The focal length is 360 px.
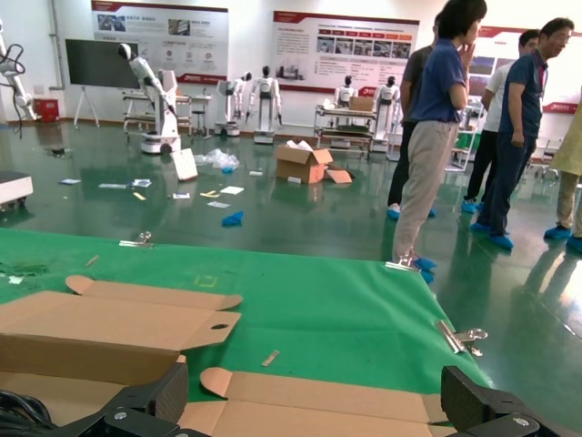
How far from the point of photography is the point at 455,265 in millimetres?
2571

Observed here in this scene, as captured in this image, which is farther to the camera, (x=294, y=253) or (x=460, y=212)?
(x=460, y=212)

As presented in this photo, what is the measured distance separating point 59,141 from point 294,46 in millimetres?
4133

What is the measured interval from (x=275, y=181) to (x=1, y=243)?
12.377 ft

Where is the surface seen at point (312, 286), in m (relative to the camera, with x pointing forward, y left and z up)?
(0.687, -0.037, -0.126)

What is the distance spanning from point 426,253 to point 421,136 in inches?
39.88

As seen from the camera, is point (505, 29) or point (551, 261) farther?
point (505, 29)

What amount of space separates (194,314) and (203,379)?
139 millimetres

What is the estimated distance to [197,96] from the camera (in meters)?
6.371

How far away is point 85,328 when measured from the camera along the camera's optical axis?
45.6 centimetres

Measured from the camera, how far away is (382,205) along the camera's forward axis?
388.6cm

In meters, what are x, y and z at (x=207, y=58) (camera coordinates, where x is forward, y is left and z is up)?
(6.239, 1.499, 2.855)

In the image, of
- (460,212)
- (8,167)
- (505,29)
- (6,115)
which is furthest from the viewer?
(6,115)

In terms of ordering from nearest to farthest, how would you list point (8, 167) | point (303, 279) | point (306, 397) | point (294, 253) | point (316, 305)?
point (306, 397), point (316, 305), point (303, 279), point (294, 253), point (8, 167)

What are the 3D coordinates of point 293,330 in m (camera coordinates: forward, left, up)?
(0.554, -0.001, -0.171)

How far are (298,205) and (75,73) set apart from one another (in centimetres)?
510.1

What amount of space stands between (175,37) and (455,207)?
5346 millimetres

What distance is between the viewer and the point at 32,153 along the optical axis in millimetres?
4732

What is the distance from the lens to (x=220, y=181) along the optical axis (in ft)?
13.865

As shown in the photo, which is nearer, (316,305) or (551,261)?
(316,305)

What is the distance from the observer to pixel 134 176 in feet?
13.529

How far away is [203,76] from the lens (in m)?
6.317

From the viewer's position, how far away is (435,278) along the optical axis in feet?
7.788
